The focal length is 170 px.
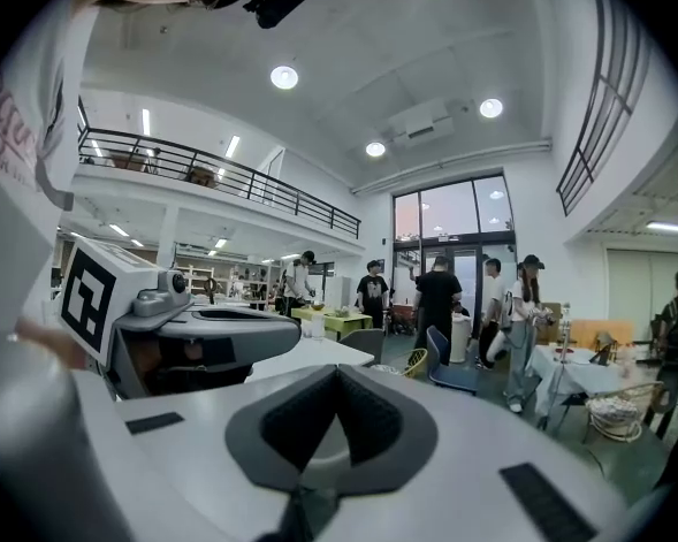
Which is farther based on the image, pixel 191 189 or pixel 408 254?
pixel 408 254

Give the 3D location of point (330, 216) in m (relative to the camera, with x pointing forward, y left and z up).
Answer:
(5.383, 0.250, 1.711)

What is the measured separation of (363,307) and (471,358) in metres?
2.223

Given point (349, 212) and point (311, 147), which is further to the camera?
point (349, 212)

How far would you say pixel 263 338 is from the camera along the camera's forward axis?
0.108 meters

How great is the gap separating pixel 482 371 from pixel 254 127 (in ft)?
23.344

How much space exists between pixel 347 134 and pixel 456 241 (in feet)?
14.496

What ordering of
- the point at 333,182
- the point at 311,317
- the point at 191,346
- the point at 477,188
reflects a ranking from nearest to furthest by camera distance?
the point at 191,346
the point at 311,317
the point at 477,188
the point at 333,182

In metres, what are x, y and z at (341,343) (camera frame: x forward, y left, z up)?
(1.155, -0.017, -0.506)

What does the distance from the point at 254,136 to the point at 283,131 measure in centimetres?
102.0

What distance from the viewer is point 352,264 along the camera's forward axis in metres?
6.414

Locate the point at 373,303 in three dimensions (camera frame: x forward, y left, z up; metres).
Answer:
(3.069, -0.624, -0.579)

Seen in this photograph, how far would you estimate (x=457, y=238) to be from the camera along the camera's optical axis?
4278mm

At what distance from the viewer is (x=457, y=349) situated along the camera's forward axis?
7.933 ft

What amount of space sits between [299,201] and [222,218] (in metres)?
2.162

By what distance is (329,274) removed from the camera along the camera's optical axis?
281.21 inches

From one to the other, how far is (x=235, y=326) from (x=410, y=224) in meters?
5.994

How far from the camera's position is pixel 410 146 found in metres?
4.242

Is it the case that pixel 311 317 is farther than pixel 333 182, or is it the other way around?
pixel 333 182

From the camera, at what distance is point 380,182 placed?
5.402m

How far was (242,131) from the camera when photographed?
13.356 ft

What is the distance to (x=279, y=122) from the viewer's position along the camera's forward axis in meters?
3.972

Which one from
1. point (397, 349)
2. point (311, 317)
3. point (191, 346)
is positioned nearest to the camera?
point (191, 346)
